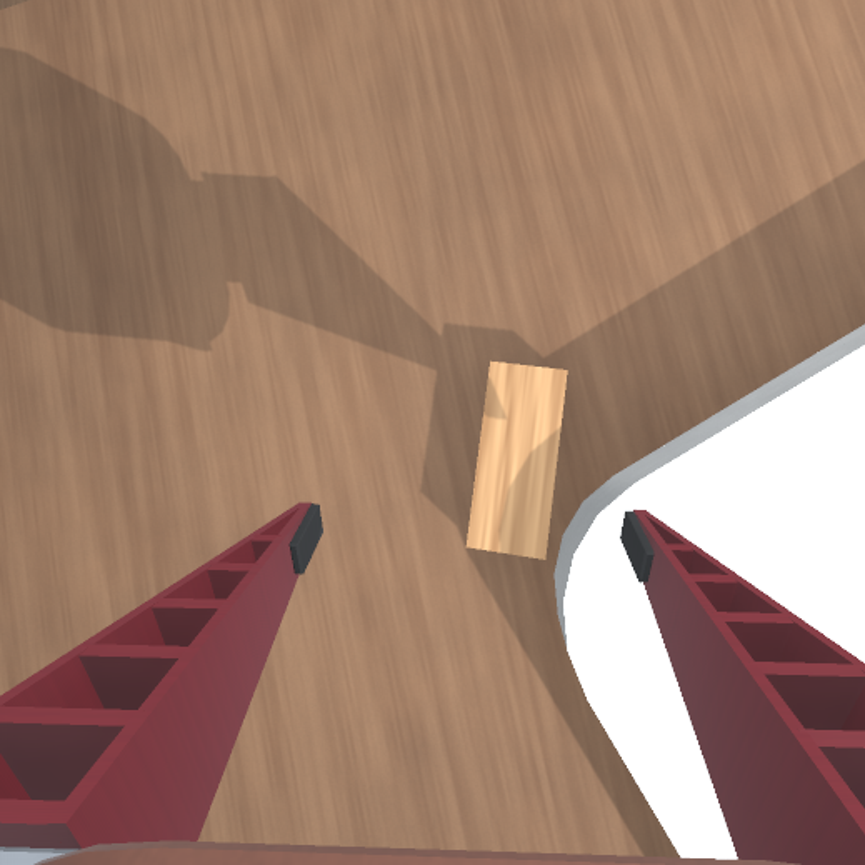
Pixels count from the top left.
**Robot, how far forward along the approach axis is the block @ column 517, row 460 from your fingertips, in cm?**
I'd say 3 cm.

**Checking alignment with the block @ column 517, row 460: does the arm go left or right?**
Confirmed: right.

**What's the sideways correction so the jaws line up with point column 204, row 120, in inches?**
Approximately 4 in to the left.

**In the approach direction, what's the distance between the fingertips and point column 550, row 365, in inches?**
Point column 550, row 365: 2 in.

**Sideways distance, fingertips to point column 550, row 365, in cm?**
Looks like 3 cm to the right.

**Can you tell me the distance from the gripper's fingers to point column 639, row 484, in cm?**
I'd put it at 5 cm.

